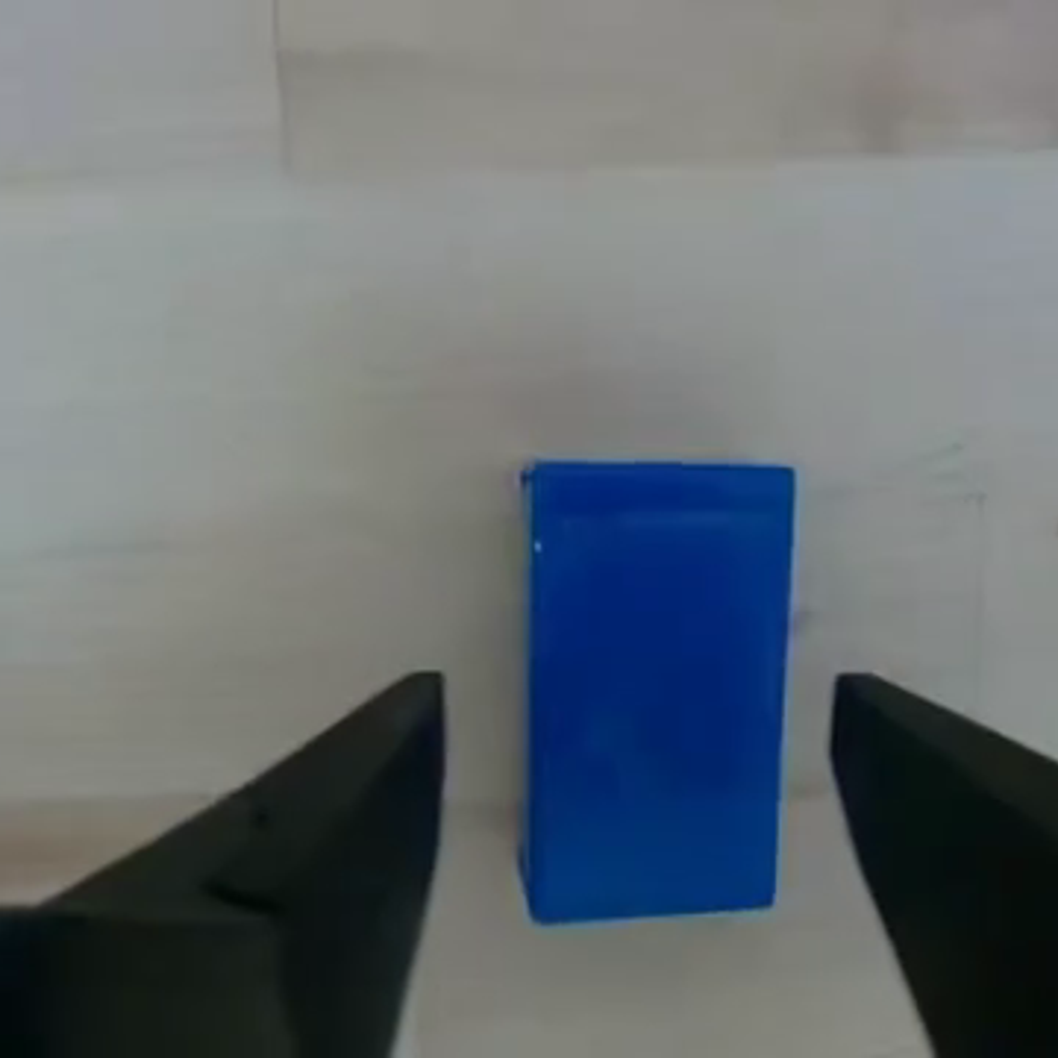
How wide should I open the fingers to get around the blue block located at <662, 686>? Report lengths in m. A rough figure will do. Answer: roughly 0.03 m
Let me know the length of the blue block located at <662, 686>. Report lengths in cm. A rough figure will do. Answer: Looks like 6 cm.
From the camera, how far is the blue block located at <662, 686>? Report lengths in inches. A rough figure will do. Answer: It's about 4 in away.
